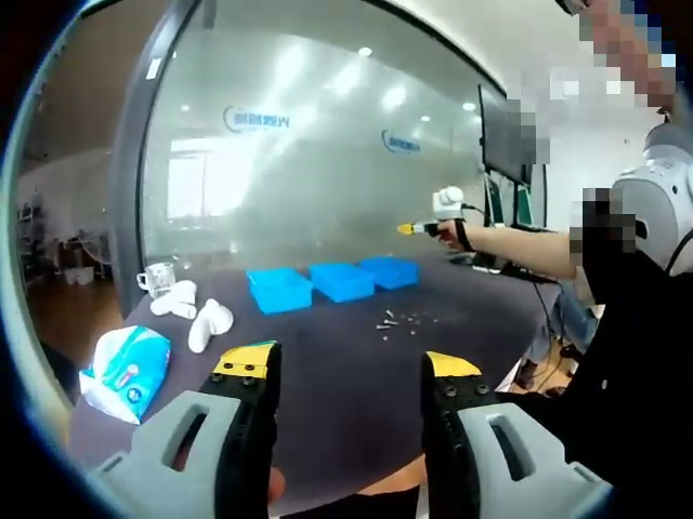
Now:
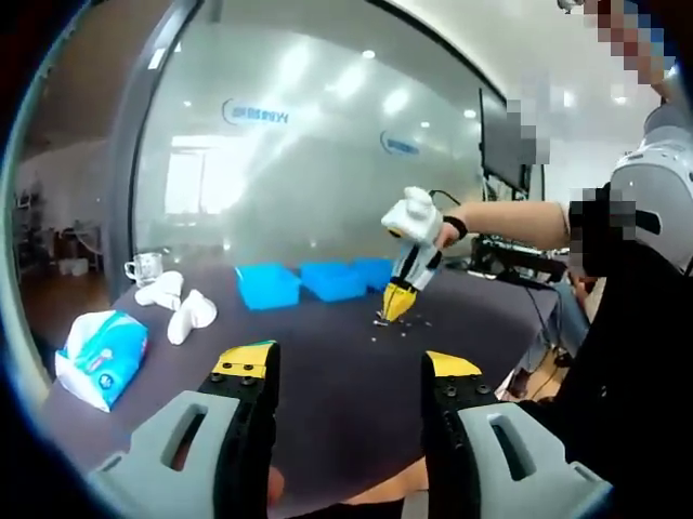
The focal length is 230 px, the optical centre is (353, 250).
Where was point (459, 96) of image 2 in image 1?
[458, 90]
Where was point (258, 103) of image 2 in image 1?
[257, 107]
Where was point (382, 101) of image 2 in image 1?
[381, 99]
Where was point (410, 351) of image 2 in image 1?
[415, 351]
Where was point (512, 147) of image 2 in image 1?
[513, 143]
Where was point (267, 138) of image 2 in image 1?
[269, 142]
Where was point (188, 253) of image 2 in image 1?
[197, 258]
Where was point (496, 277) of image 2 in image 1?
[500, 271]
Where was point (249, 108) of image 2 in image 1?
[250, 114]
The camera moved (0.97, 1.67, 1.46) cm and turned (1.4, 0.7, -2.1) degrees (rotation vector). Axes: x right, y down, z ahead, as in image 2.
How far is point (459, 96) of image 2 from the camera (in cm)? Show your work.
In image 1: (458, 90)
Lens distortion: too large to triangulate
Depth ≈ 115.9 cm
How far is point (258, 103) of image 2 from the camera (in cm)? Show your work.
In image 1: (257, 107)
Lens distortion: too large to triangulate
Depth ≈ 61.3 cm
